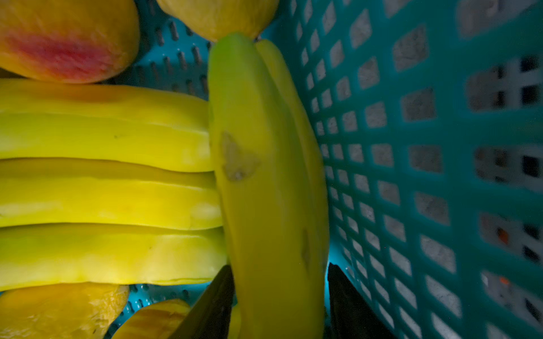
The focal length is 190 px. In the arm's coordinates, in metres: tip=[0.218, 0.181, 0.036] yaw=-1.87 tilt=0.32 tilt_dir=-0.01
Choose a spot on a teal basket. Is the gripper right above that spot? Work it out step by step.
Teal basket: at (411, 176)
Spot straight below the gripper: (276, 274)
Error right in the picture ≈ 0.036 m
Error up in the picture ≈ 0.055 m
Picture right, in the arm's axes = (cos(yaw), sin(yaw)) = (cos(-1.87), sin(-1.87)) = (-0.295, -0.956)
Picture up, in the arm's axes = (-sin(yaw), cos(yaw)) = (0.956, -0.295)
Move = error right × picture right + error up × picture up = 0.036 × (-0.295, -0.956) + 0.055 × (0.956, -0.295) = (0.042, -0.051) m
Goal = tip + move = (0.218, 0.181) + (0.042, -0.051) = (0.260, 0.130) m
Length of the move = √(0.042² + (-0.051)²) = 0.066 m
Lined up (within 0.02 m)? 0.066 ≥ 0.02, so no
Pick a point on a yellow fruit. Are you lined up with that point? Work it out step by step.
Yellow fruit: at (220, 14)
Spot straight below the gripper: (276, 274)
Error right in the picture ≈ -0.020 m
Error up in the picture ≈ 0.107 m
Picture right, in the arm's axes = (cos(yaw), sin(yaw)) = (cos(-1.87), sin(-1.87)) = (-0.295, -0.956)
Picture up, in the arm's axes = (-sin(yaw), cos(yaw)) = (0.956, -0.295)
Move = error right × picture right + error up × picture up = -0.020 × (-0.295, -0.956) + 0.107 × (0.956, -0.295) = (0.108, -0.012) m
Goal = tip + move = (0.218, 0.181) + (0.108, -0.012) = (0.326, 0.169) m
Length of the move = √(0.108² + (-0.012)²) = 0.109 m
Lined up (within 0.02 m)? 0.109 ≥ 0.02, so no
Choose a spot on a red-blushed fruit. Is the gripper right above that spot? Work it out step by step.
Red-blushed fruit: at (65, 41)
Spot straight below the gripper: (276, 274)
Error right in the picture ≈ -0.075 m
Error up in the picture ≈ 0.096 m
Picture right, in the arm's axes = (cos(yaw), sin(yaw)) = (cos(-1.87), sin(-1.87)) = (-0.295, -0.956)
Picture up, in the arm's axes = (-sin(yaw), cos(yaw)) = (0.956, -0.295)
Move = error right × picture right + error up × picture up = -0.075 × (-0.295, -0.956) + 0.096 × (0.956, -0.295) = (0.114, 0.043) m
Goal = tip + move = (0.218, 0.181) + (0.114, 0.043) = (0.332, 0.224) m
Length of the move = √(0.114² + 0.043²) = 0.122 m
Lined up (within 0.02 m)? 0.122 ≥ 0.02, so no
